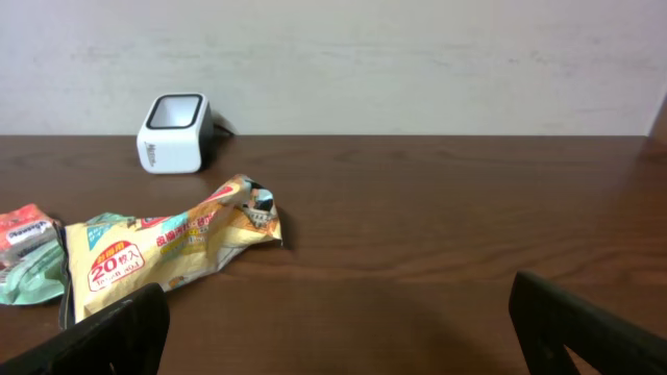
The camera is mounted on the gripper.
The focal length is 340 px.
[INFO] left or right from the gripper to the teal packet at pixel column 31, row 279: left
[INFO] the teal packet at pixel column 31, row 279 axial distance ahead of gripper (cm): 15
